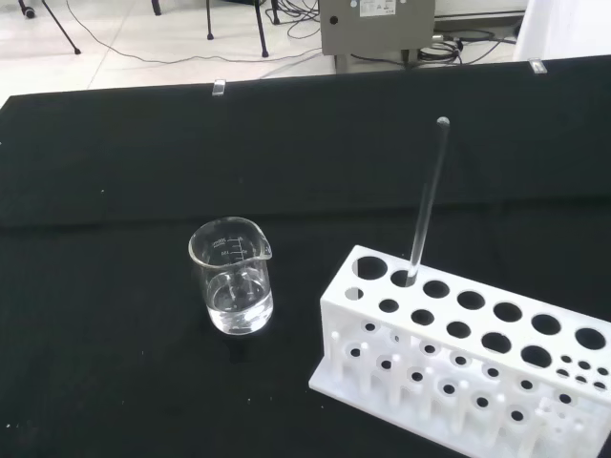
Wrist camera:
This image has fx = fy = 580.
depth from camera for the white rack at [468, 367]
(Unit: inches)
17.7
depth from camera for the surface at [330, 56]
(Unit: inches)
101.1
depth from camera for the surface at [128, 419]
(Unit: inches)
20.0
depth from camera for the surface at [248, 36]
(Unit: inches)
108.9
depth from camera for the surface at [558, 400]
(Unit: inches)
16.5
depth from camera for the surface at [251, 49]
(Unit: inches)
105.1
